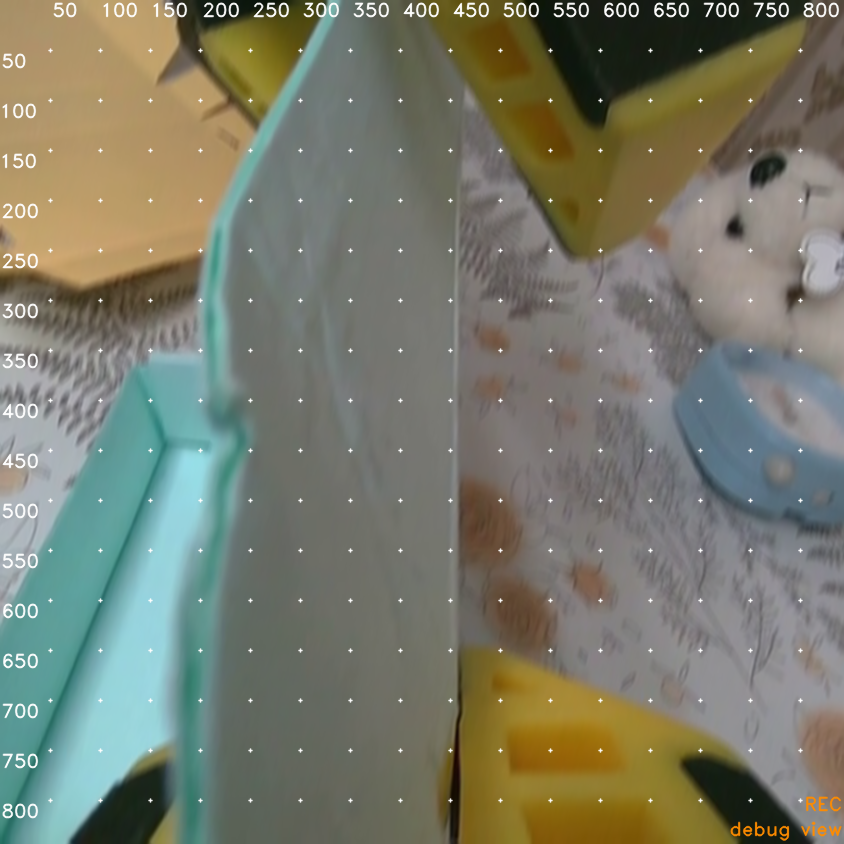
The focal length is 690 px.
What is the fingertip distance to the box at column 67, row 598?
13.5 cm
